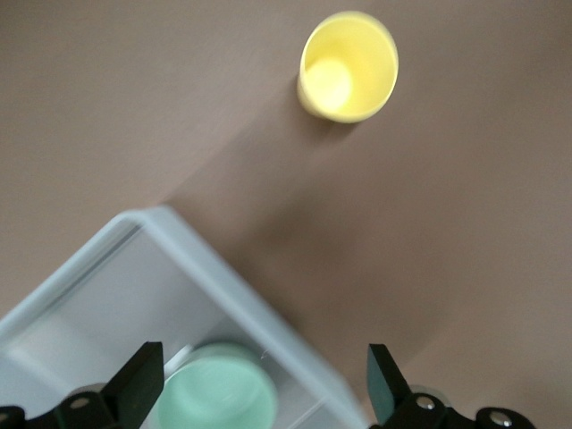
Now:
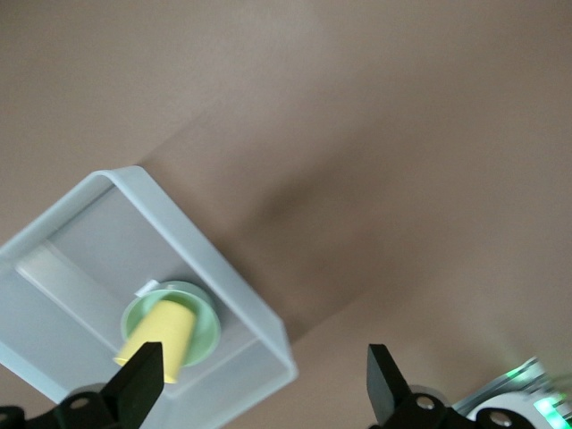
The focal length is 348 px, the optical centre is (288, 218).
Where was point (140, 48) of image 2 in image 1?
[158, 61]
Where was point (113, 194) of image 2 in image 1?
[135, 239]
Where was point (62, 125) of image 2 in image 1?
[63, 161]
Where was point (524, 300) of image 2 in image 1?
out of view
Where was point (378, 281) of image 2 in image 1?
[453, 313]
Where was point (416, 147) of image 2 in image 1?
[483, 150]
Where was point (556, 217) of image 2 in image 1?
out of view
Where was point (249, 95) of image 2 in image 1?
[291, 106]
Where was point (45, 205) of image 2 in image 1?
[44, 263]
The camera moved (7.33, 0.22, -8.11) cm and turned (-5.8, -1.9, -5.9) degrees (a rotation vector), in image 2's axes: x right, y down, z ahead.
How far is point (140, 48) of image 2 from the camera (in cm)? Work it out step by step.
Same point in image 1: (158, 61)
Lens distortion: small
With the camera's turn undone = (158, 61) rotated by (5.8, 1.9, 5.9) degrees = (184, 6)
Disparity in x = 184 − 140 = 44 px
Pixels from centre = 184 − 288 = -104 px
Depth = (focal length × move right − pixels from centre × move ahead) ÷ disparity = (348 × 7.33 − (-104) × (-8.11)) ÷ 44 = (2550.84 − 843.44) ÷ 44 = 1707.4 ÷ 44 = 38.8 cm
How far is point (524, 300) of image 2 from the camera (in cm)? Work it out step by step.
Same point in image 1: out of view, so can't triangulate
Depth by eye ≈ 54.2 cm
